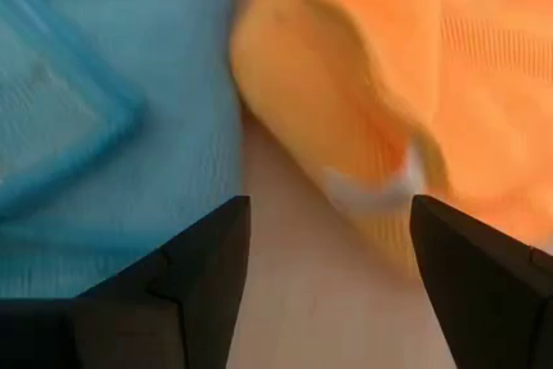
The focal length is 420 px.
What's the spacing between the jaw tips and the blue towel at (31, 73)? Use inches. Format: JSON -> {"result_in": 3.9}
